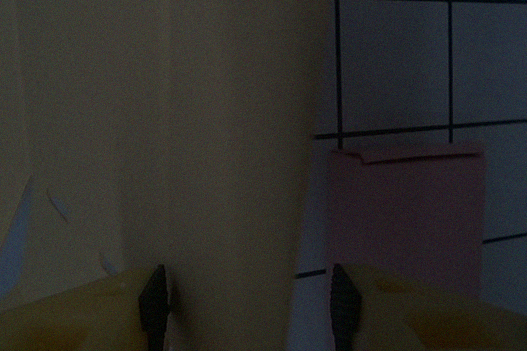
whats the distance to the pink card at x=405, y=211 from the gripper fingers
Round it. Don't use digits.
Twenty-three centimetres.
